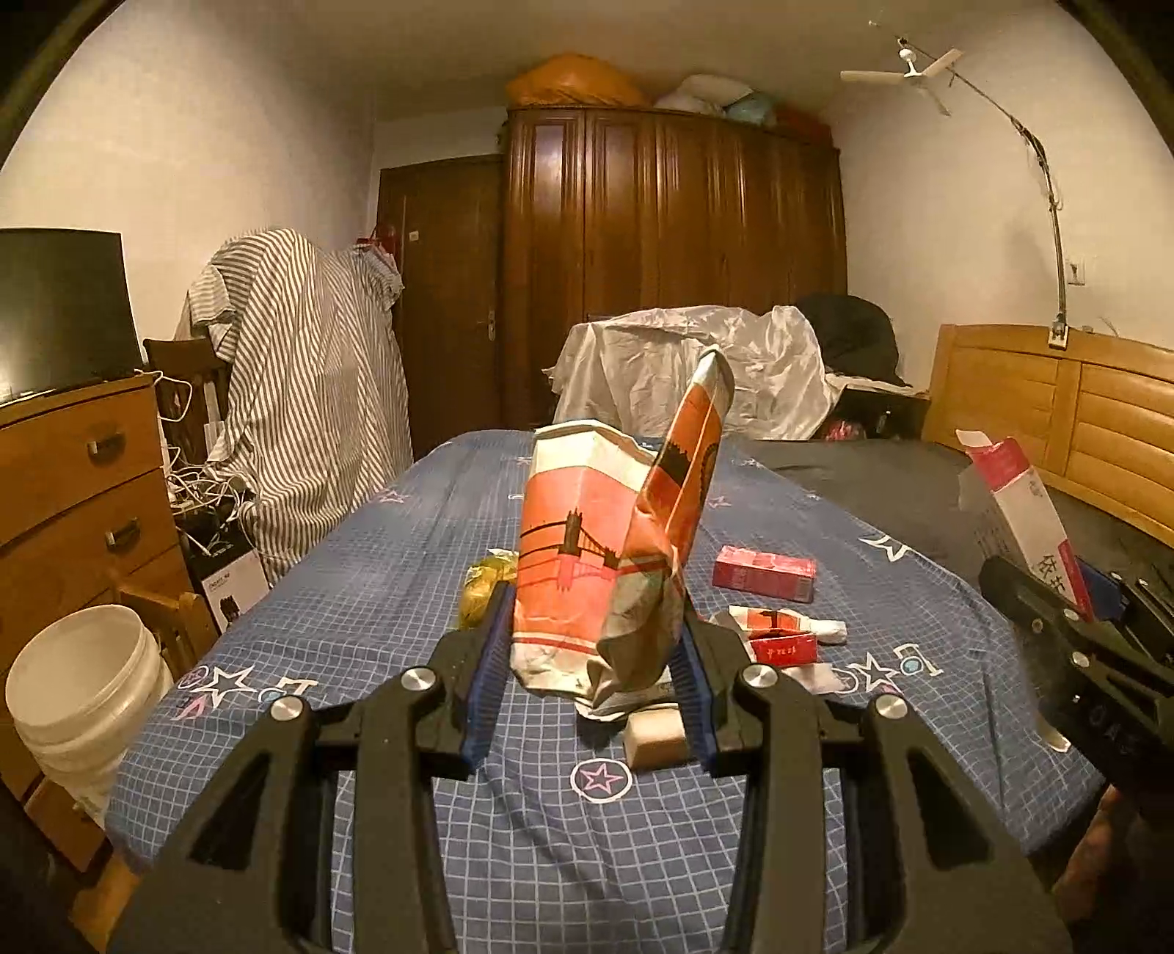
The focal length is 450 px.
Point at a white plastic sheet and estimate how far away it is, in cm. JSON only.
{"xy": [621, 372], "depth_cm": 165.7}
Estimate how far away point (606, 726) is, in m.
0.302
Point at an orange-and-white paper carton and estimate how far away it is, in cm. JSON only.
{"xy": [609, 514], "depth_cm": 10.9}
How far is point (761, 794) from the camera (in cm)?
5.2
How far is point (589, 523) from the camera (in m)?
0.107
